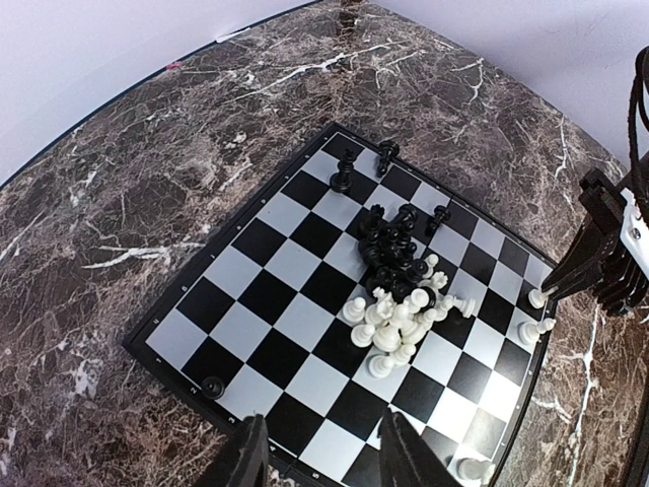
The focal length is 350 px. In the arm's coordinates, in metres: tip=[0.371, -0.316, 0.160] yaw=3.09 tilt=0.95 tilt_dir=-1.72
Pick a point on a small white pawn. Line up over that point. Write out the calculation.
Small white pawn: pixel (530, 330)
Spot straight below the gripper: (295, 429)
Offset right in the image ≈ 0.190 m
Offset up in the image ≈ 0.061 m
Image right, in the arm's axes = (cos(yaw), sin(yaw)) = (cos(3.09), sin(3.09)) = (-0.999, 0.052)
Image up, in the arm's axes = (-sin(yaw), cos(yaw)) = (-0.052, -0.999)
Move = offset right · image right + offset up · image up = 0.190 · (-0.999, 0.052) + 0.061 · (-0.052, -0.999) = (-0.193, -0.051) m
New position = tip + move = (0.371, -0.316) + (-0.193, -0.051) = (0.178, -0.367) m
Distance to move = √((-0.193)² + (-0.051)²) = 0.200 m
Lined up to begin with (within 0.02 m)? 0.200 ≥ 0.02, so no
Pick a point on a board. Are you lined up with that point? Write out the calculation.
Board: pixel (248, 317)
Spot straight below the gripper: (295, 429)
Offset right in the image ≈ -0.033 m
Offset up in the image ≈ 0.075 m
Image right, in the arm's axes = (cos(yaw), sin(yaw)) = (cos(3.09), sin(3.09)) = (-0.999, 0.052)
Image up, in the arm's axes = (-sin(yaw), cos(yaw)) = (-0.052, -0.999)
Move = offset right · image right + offset up · image up = -0.033 · (-0.999, 0.052) + 0.075 · (-0.052, -0.999) = (0.029, -0.077) m
New position = tip + move = (0.371, -0.316) + (0.029, -0.077) = (0.400, -0.393) m
Distance to move = √(0.029² + (-0.077)²) = 0.082 m
Lined up (within 0.02 m)? 0.082 ≥ 0.02, so no
